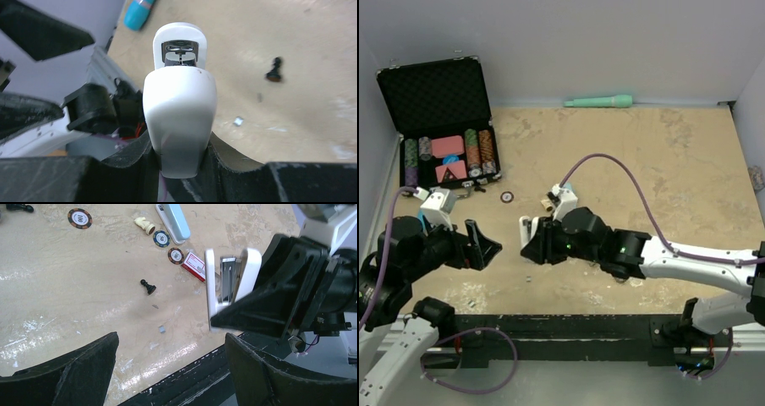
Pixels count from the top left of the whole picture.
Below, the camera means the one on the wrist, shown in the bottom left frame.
L/R offset to the white stapler at pixel 212,288 from the tips?
a: right: 1.7 inches
b: left: 1.7 inches
a
Work out how far the gripper fingertips are from the black pawn at pixel 148,287.
a: 13.0 inches
b: 9.1 inches
b
The small metal scrap at pixel 162,329 or the staple box at pixel 194,266: which one is nearer the fingertips?
a: the staple box
b: the small metal scrap
b
Range to the white stapler at pixel 212,288?
a: 7.8 inches
b: 23.2 inches
c: 13.5 inches
d: 4.5 inches
a
